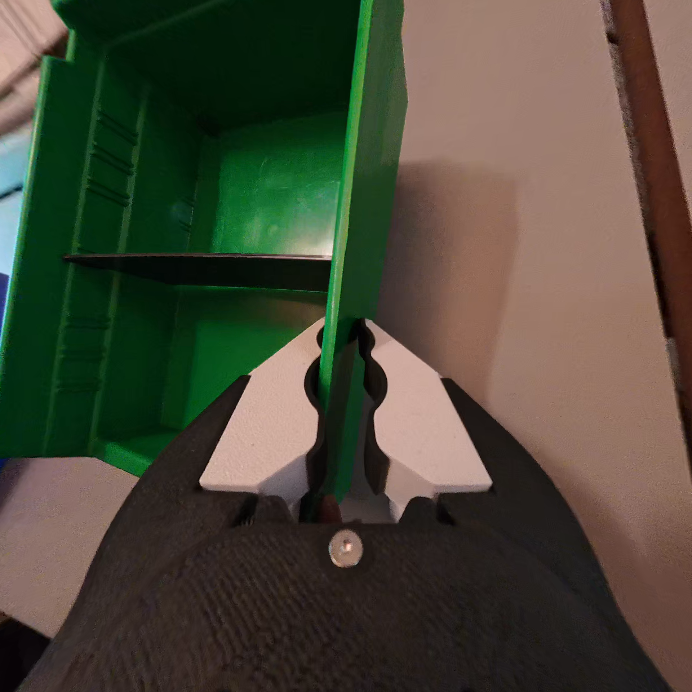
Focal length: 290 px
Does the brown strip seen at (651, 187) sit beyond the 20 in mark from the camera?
no
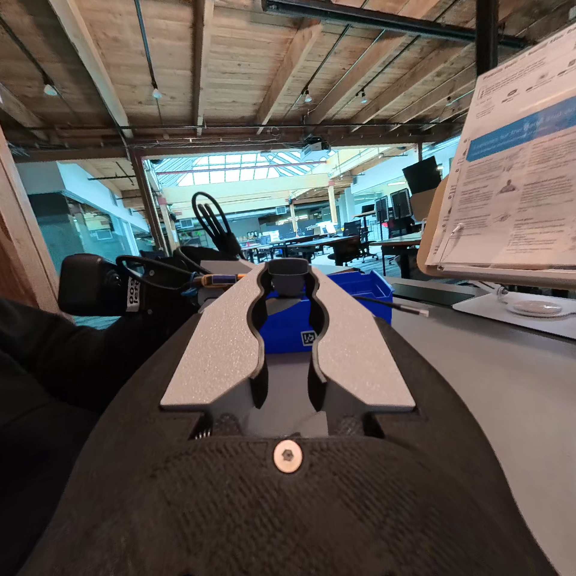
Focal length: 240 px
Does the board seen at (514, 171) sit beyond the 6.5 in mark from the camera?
yes
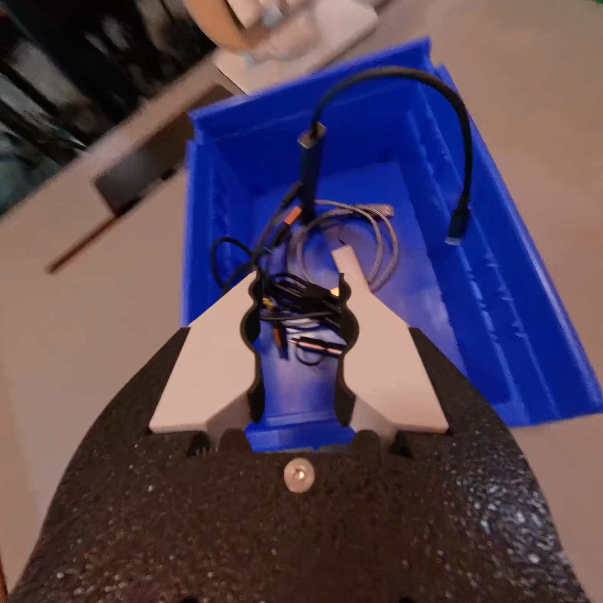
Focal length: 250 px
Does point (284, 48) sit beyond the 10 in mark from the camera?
yes
